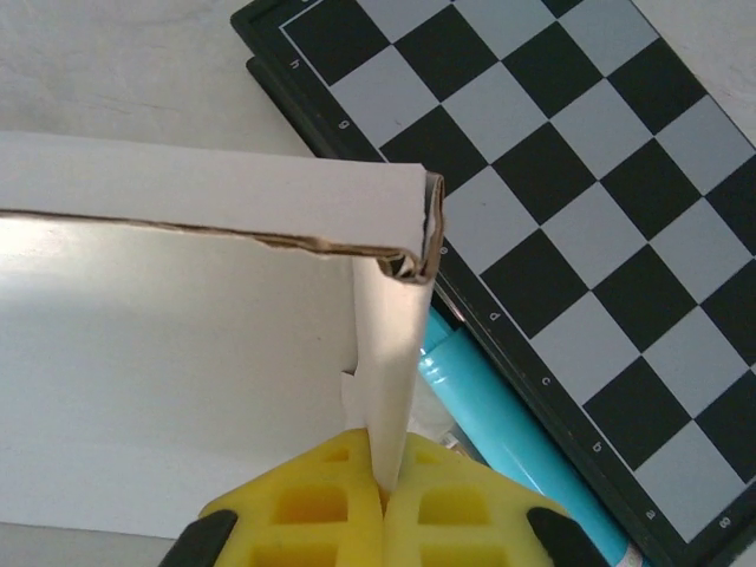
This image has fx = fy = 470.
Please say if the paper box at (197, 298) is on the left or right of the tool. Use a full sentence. To line up with the paper box at (197, 298), the gripper must shift left.
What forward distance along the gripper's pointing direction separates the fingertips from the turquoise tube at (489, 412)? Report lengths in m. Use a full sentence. The forward distance from the fingertips along the gripper's axis to the turquoise tube at (489, 412) is 0.109 meters.
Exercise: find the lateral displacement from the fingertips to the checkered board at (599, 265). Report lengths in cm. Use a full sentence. For the fingers to line up with the checkered board at (599, 265), the hand should shift 11.0 centimeters right.
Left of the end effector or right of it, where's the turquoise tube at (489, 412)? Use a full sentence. With respect to the fingers, the turquoise tube at (489, 412) is located on the right.
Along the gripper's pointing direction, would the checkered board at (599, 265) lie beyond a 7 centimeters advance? Yes.
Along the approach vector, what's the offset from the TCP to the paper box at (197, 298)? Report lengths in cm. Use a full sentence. Only counting the approach direction, the paper box at (197, 298) is forward of the fingertip plane by 3.6 centimeters.
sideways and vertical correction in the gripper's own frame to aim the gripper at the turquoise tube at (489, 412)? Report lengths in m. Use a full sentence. Aligning the claw with the turquoise tube at (489, 412) in the gripper frame takes 0.056 meters right and 0.085 meters down.
